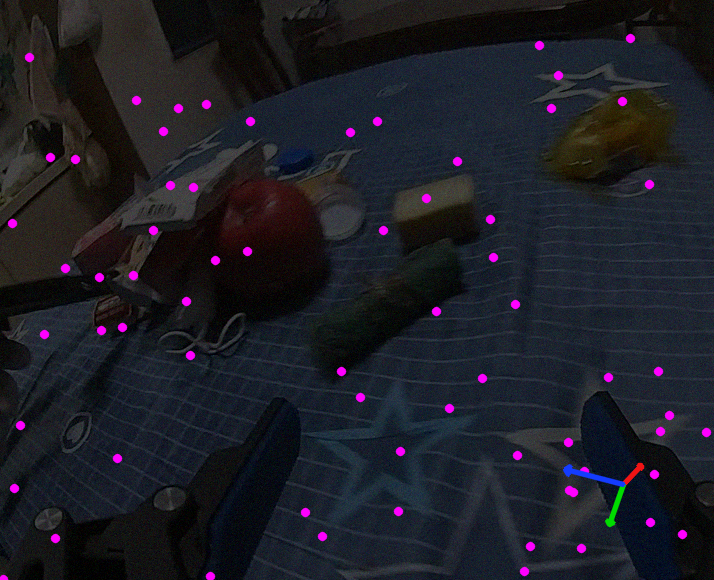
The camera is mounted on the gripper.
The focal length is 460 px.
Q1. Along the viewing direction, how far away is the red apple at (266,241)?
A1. 261 millimeters

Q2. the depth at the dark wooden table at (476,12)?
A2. 931 millimeters

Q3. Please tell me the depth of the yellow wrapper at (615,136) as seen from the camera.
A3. 255 millimeters

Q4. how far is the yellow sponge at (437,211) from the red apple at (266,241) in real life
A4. 101 millimeters

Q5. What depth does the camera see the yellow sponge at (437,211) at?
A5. 267 millimeters

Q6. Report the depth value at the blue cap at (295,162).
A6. 447 millimeters

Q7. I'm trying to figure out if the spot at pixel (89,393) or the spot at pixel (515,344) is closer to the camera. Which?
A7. The spot at pixel (515,344)

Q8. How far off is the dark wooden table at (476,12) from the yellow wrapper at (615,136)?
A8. 885 millimeters

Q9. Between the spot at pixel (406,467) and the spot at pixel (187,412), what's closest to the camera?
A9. The spot at pixel (406,467)

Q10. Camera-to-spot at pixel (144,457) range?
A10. 231 millimeters

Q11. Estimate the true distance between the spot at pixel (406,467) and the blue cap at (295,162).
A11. 347 millimeters

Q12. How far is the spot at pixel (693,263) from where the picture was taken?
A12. 188 millimeters

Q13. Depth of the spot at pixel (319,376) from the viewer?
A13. 229 millimeters

